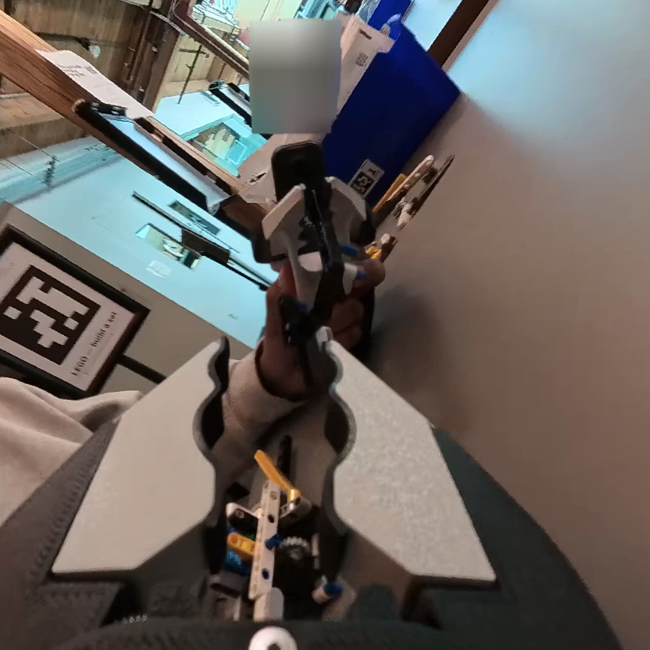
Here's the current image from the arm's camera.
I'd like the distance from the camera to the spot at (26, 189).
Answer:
156.7 inches
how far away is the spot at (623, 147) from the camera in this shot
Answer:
8.6 inches
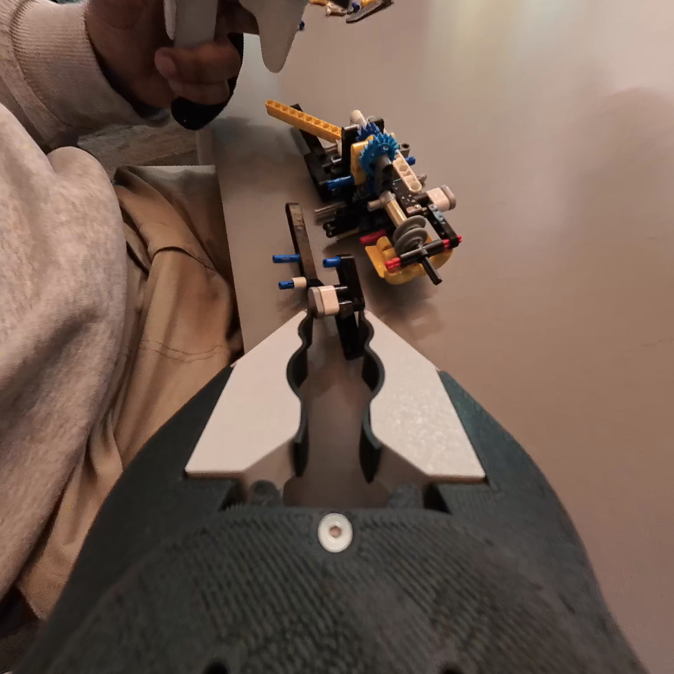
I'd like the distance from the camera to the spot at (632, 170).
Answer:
7.9 inches
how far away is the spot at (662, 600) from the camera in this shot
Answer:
4.6 inches
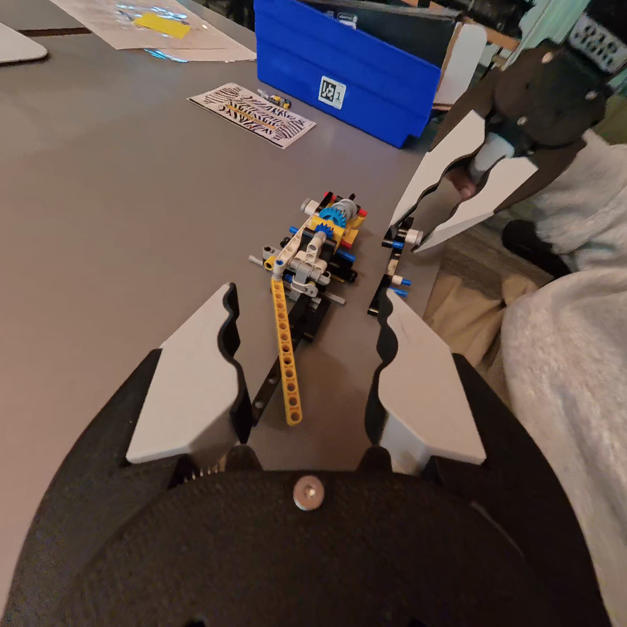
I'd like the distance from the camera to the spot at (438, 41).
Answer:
13.8 inches
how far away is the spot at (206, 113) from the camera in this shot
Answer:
13.3 inches
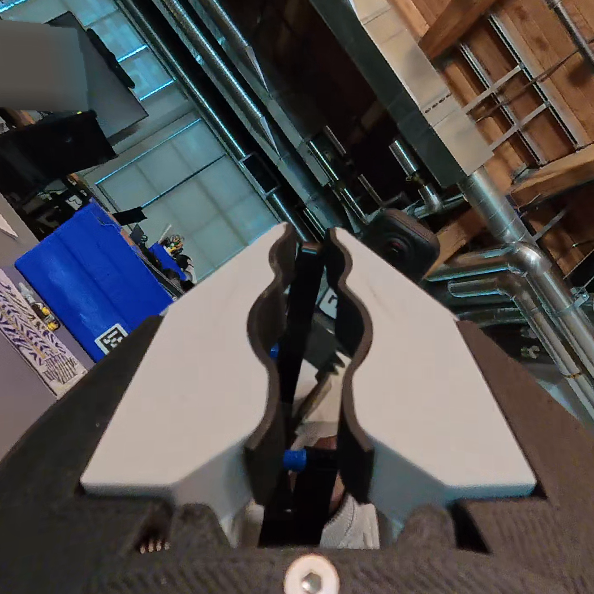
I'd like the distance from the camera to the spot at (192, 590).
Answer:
2.1 inches
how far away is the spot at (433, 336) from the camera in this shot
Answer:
3.5 inches
